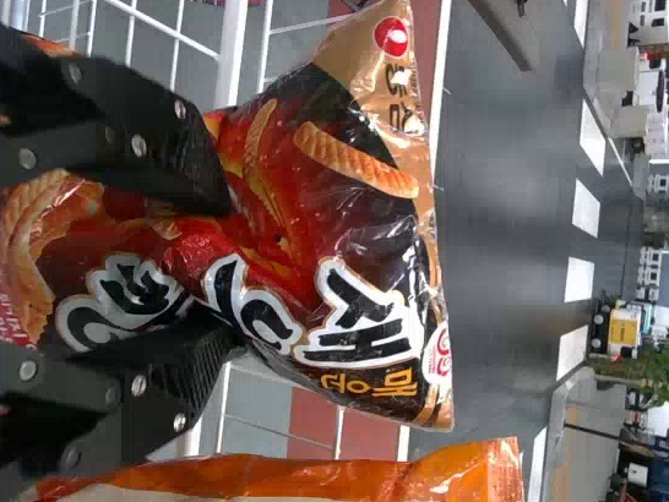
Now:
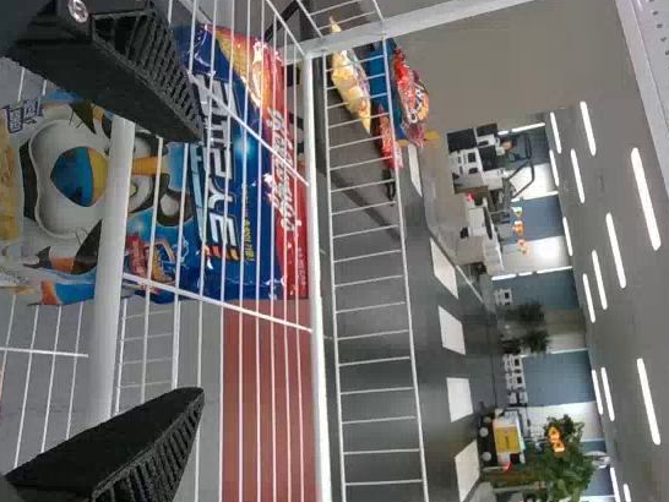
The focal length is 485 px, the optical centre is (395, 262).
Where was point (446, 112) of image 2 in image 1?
out of view
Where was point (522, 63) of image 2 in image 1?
out of view
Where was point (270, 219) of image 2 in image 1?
out of view
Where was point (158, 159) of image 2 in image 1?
out of view
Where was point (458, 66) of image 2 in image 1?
out of view
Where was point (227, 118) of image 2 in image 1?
out of view
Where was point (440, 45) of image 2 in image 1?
out of view
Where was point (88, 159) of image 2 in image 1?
out of view
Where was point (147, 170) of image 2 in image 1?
out of view
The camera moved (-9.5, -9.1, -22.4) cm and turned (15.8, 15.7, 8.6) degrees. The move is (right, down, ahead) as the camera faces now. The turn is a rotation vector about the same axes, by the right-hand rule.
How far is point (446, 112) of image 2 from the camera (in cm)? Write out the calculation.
Same point in image 1: out of view, so can't triangulate
Depth ≈ 237.5 cm
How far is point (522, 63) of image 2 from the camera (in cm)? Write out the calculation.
Same point in image 1: out of view, so can't triangulate
Depth ≈ 209.4 cm
